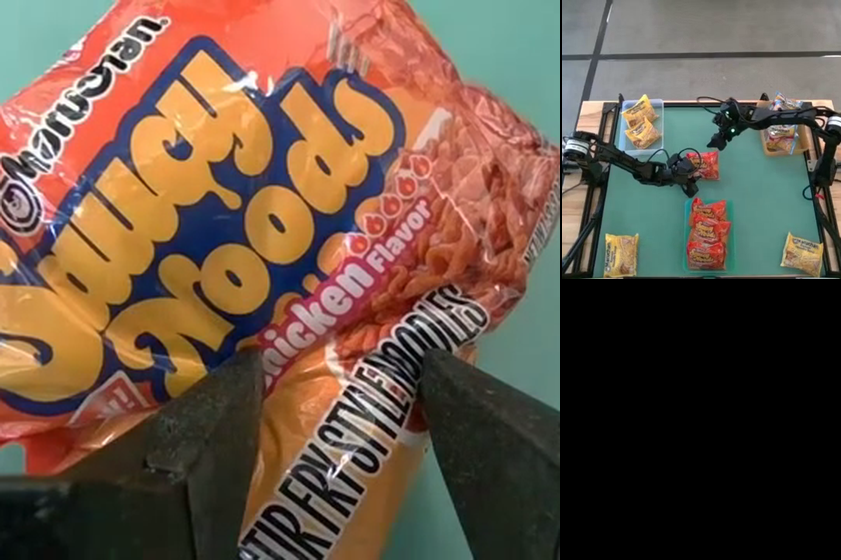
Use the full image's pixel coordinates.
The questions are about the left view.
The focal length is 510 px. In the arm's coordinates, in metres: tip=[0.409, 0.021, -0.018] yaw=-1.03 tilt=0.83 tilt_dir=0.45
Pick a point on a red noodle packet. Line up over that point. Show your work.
Red noodle packet: at (248, 234)
Spot straight below the gripper: (343, 372)
Offset right in the picture ~ -0.021 m
Offset up in the picture ~ 0.023 m
Picture right, in the arm's axes = (cos(yaw), sin(yaw)) = (cos(-1.03), sin(-1.03)) = (0.515, -0.857)
Picture up, in the arm's axes = (-sin(yaw), cos(yaw)) = (0.857, 0.515)
Move = offset right * picture right + offset up * picture up = -0.021 * (0.515, -0.857) + 0.023 * (0.857, 0.515) = (0.009, 0.030) m
Target = tip + move = (0.409, 0.021) + (0.009, 0.030) = (0.418, 0.051) m
Length of the move = sqrt(0.009**2 + 0.030**2) = 0.031 m
Lined up to begin with (within 0.02 m)? 0.031 >= 0.02, so no
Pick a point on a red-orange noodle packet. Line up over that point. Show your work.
Red-orange noodle packet: at (217, 234)
Spot straight below the gripper: (343, 372)
Offset right in the picture ~ -0.027 m
Offset up in the picture ~ 0.022 m
Picture right, in the arm's axes = (cos(yaw), sin(yaw)) = (cos(-1.03), sin(-1.03)) = (0.515, -0.857)
Picture up, in the arm's axes = (-sin(yaw), cos(yaw)) = (0.857, 0.515)
Move = offset right * picture right + offset up * picture up = -0.027 * (0.515, -0.857) + 0.022 * (0.857, 0.515) = (0.005, 0.034) m
Target = tip + move = (0.409, 0.021) + (0.005, 0.034) = (0.414, 0.055) m
Length of the move = sqrt(0.005**2 + 0.034**2) = 0.034 m
Lined up to begin with (within 0.02 m)? 0.034 >= 0.02, so no
